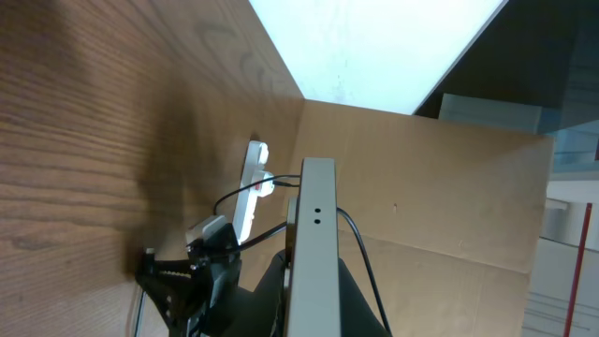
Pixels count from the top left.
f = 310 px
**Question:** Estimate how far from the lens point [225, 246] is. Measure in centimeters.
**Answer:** 31.1 cm or so.

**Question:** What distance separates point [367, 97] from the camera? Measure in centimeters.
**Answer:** 90.2 cm.

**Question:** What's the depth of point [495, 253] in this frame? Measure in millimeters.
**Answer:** Close to 885 mm.

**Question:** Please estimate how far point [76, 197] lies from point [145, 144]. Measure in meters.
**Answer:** Around 0.089 m.

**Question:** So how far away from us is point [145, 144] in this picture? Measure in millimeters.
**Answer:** Approximately 323 mm.

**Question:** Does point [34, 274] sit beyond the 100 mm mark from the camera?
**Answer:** Yes

